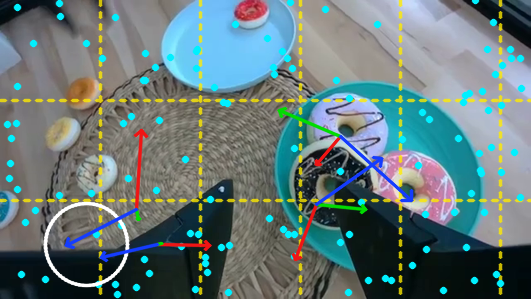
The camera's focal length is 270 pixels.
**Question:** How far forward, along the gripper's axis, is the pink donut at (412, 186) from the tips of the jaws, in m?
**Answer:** Depth-wise, along the approach, the pink donut at (412, 186) lies in front of the fingers by 0.137 meters.

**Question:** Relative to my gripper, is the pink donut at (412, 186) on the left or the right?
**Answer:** The pink donut at (412, 186) lies to the gripper's right.

